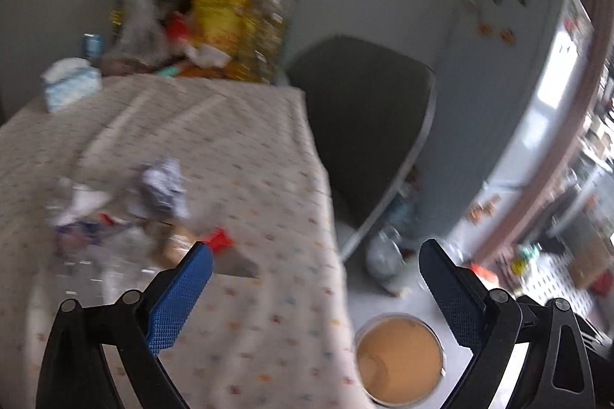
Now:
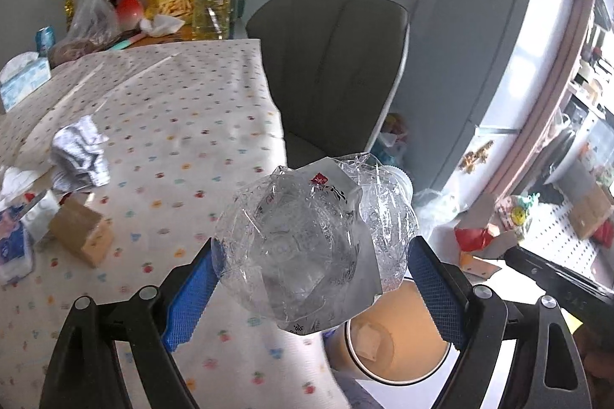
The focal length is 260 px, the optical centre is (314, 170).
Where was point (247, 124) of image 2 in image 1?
[301, 179]
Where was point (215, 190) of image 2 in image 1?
[280, 235]
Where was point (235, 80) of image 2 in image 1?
[284, 133]
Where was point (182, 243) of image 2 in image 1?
[258, 274]
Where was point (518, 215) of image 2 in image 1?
[518, 265]
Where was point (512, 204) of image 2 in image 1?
[513, 255]
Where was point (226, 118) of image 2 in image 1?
[282, 171]
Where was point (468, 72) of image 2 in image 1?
[483, 130]
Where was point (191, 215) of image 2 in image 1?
[263, 253]
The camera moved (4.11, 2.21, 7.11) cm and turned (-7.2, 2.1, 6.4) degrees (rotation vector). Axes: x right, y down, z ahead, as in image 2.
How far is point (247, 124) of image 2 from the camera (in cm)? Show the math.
Match in image 1: (301, 179)
Lens distortion: small
With the camera's turn undone = (301, 179) rotated by (7.2, -2.1, -6.4) degrees = (291, 148)
Parallax in x = 291 − 247 = 44 px
Pixels from centre = 291 − 314 = -23 px
Depth = (focal length × move right − pixels from centre × move ahead) / parallax = (260 × 4.11 − (-23) × 7.11) / 44 = (1068.6 − (-163.53)) / 44 = 1232.13 / 44 = 28.0 cm
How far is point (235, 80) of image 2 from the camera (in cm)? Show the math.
Match in image 1: (284, 133)
Lens distortion: too large to triangulate
Depth ≈ 35.5 cm
